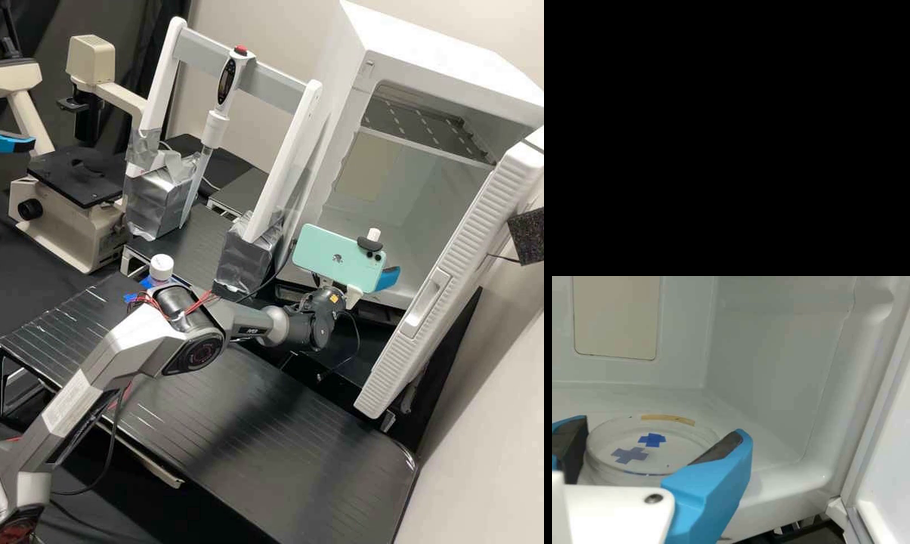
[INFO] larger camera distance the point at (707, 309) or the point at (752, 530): point at (707, 309)
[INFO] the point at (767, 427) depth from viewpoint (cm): 27
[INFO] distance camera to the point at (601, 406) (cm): 28
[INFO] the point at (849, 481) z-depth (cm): 20
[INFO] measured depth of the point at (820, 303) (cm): 20
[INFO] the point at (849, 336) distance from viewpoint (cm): 18
